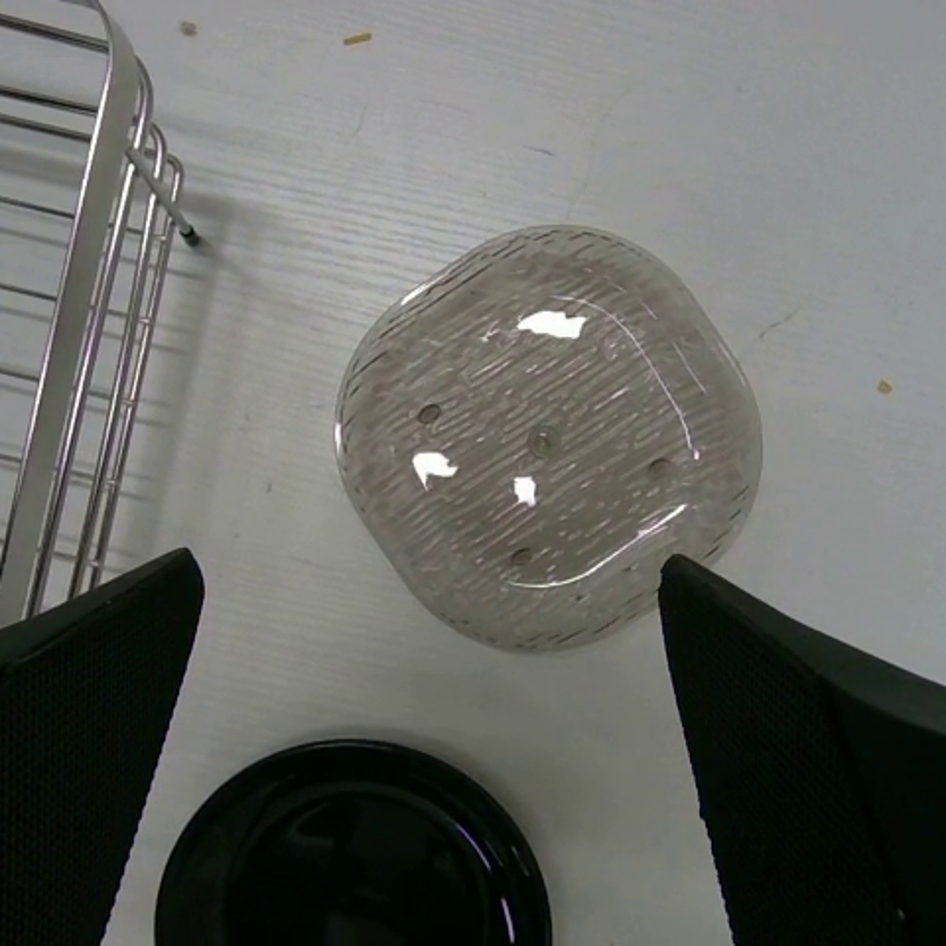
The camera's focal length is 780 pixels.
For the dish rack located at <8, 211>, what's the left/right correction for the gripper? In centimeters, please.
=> Should be 17.4cm to the left.
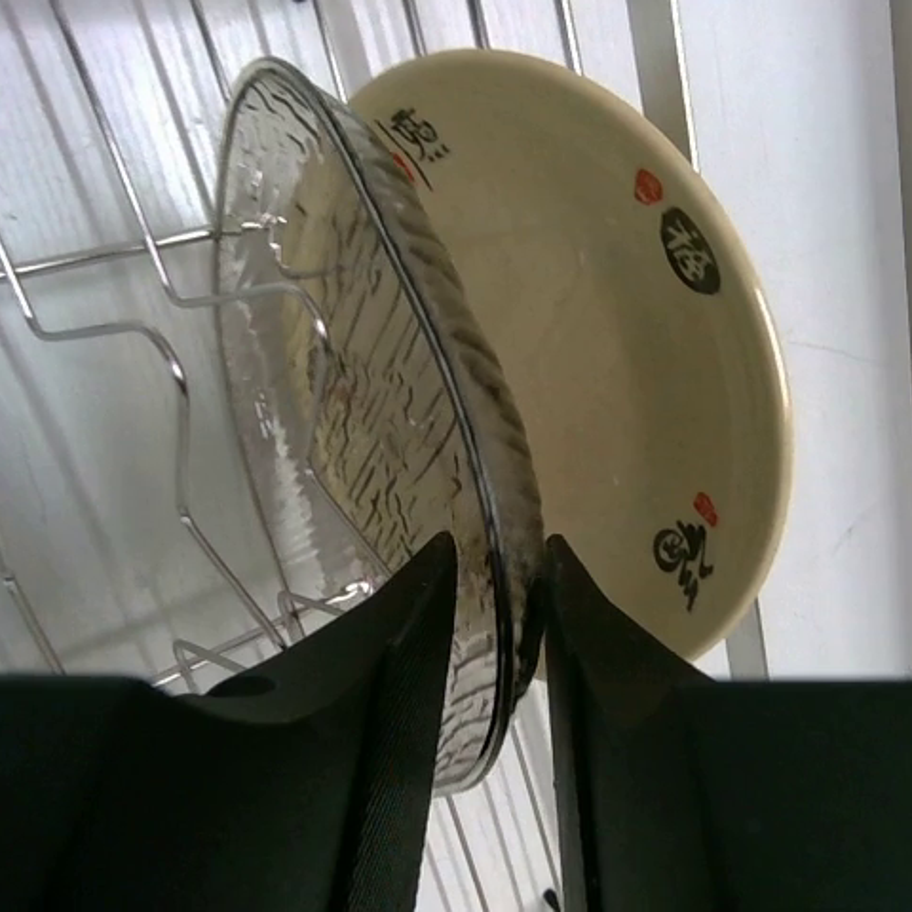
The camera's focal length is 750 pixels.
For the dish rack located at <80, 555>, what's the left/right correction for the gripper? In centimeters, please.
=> Should be 12.0cm to the left.
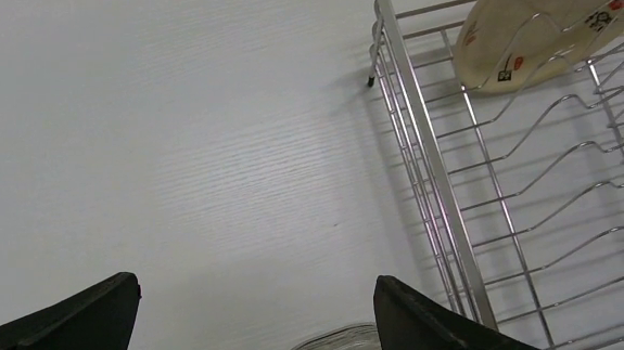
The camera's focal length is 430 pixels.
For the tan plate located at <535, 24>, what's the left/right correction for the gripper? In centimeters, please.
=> Should be 19.4cm to the right.
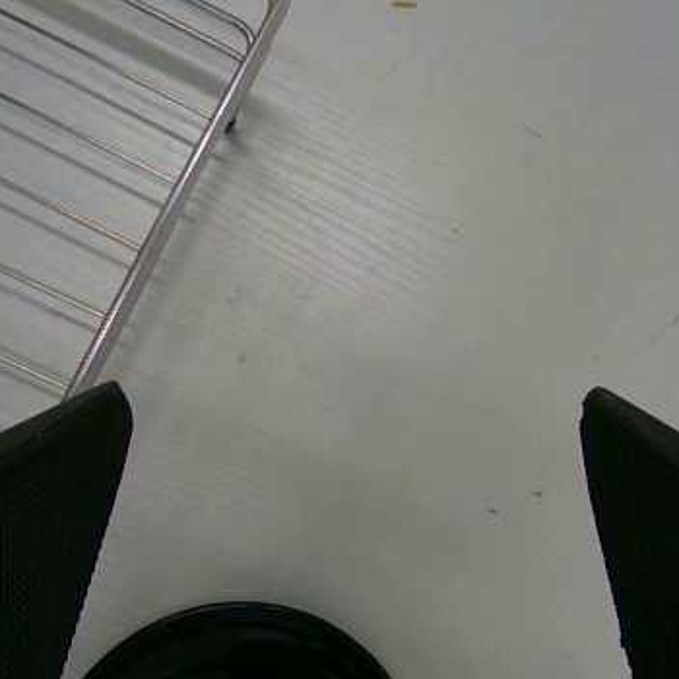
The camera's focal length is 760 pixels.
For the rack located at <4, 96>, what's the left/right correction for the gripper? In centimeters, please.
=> Should be 15.6cm to the left.
